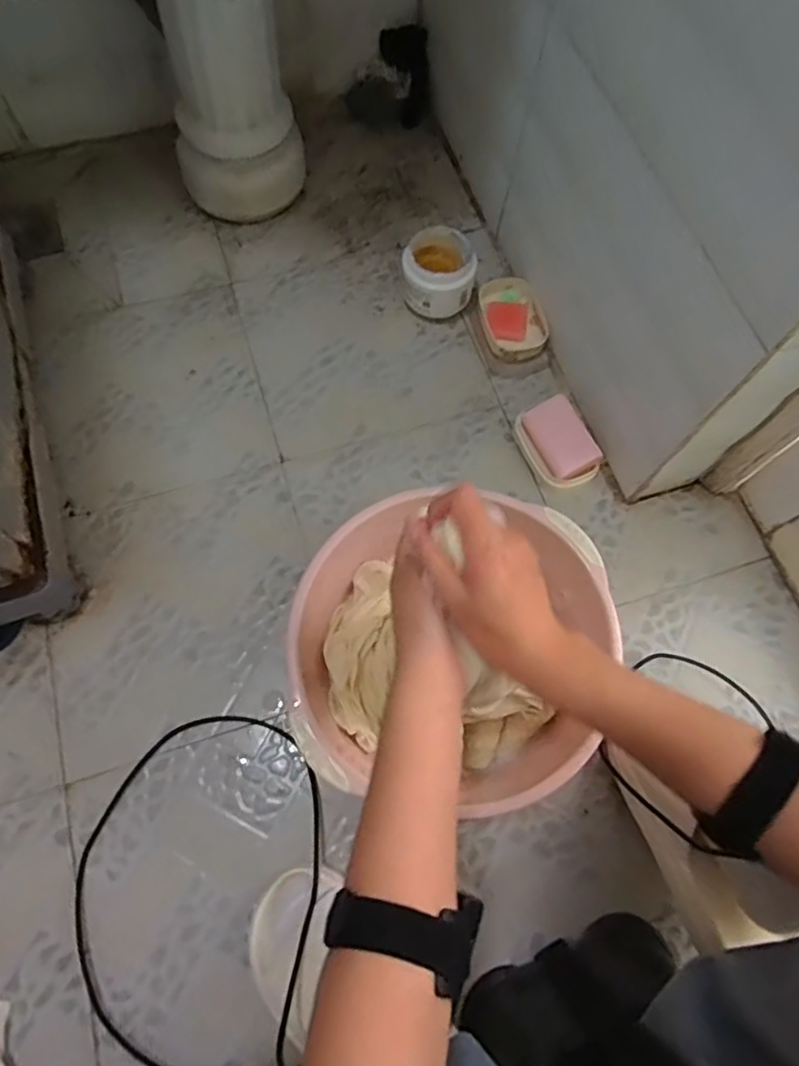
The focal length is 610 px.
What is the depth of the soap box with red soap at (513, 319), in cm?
85.9
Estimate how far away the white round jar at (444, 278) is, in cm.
84.0
